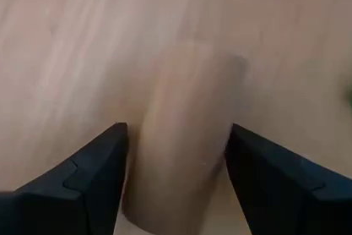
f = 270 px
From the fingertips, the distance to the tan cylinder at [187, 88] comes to 3 cm.
